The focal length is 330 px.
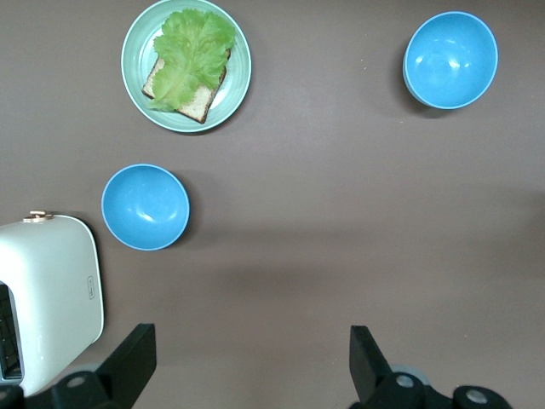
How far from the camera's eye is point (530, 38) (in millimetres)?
516

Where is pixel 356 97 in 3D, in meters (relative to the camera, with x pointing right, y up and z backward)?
(0.131, 0.178, -0.530)

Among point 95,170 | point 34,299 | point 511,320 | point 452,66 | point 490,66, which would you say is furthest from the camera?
point 511,320

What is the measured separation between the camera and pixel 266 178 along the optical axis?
21.60 inches

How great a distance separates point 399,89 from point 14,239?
595 millimetres

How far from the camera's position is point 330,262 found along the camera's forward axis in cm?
56.9

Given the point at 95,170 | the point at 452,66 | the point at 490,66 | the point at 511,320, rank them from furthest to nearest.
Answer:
the point at 511,320 → the point at 95,170 → the point at 452,66 → the point at 490,66

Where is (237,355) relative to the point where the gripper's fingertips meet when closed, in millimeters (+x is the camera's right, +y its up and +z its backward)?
(-59, -205, -431)

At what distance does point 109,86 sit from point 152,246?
0.267 meters

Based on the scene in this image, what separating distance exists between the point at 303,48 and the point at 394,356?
1.815 ft

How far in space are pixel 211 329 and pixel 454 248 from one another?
0.447 m

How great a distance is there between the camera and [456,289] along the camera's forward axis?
57.6 centimetres

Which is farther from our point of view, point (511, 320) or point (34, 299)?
point (511, 320)

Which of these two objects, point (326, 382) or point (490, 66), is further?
point (326, 382)

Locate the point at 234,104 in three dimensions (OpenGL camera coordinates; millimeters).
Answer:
(-63, 162, -514)

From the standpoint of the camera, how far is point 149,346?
0.473 ft

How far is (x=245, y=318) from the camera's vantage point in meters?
0.584

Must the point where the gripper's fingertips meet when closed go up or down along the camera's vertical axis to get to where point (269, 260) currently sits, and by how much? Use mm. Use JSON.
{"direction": "down", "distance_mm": 27}

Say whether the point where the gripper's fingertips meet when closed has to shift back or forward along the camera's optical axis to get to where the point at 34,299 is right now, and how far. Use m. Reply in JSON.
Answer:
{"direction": "forward", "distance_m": 0.257}

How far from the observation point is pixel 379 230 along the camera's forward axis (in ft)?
1.840

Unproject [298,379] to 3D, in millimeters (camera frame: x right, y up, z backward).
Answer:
(43, -314, -602)

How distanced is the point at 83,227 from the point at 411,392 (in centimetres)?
57.0

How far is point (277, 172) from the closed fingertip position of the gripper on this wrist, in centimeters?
40.2

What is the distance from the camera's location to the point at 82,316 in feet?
1.674

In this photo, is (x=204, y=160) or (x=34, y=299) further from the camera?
(x=204, y=160)

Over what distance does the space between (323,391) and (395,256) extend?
0.285m

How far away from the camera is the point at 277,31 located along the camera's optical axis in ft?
1.691
